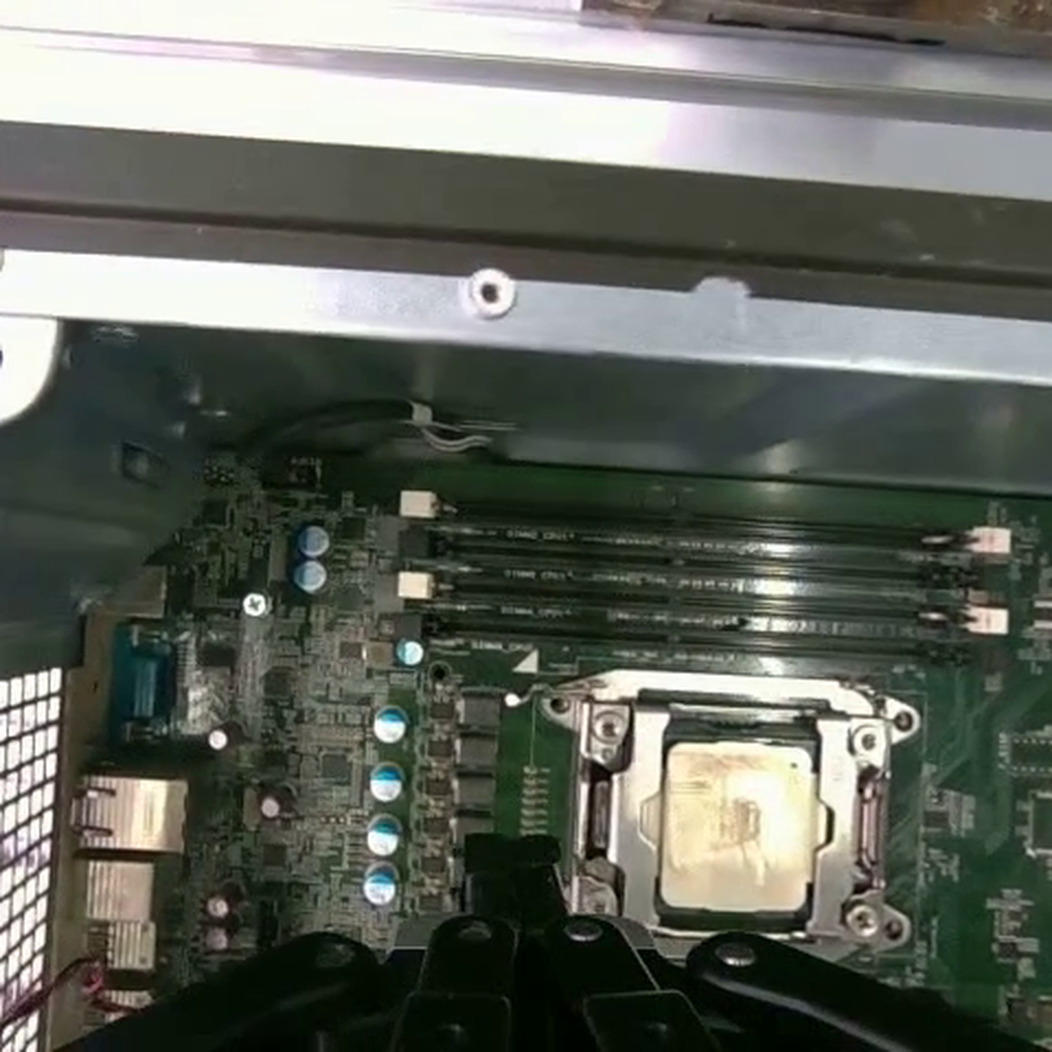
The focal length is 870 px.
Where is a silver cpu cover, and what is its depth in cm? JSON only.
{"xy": [730, 790], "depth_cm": 22.4}
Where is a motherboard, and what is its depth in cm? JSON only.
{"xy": [842, 722], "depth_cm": 22.7}
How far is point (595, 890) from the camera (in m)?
0.225
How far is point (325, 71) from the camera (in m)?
0.262
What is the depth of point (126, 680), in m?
0.218
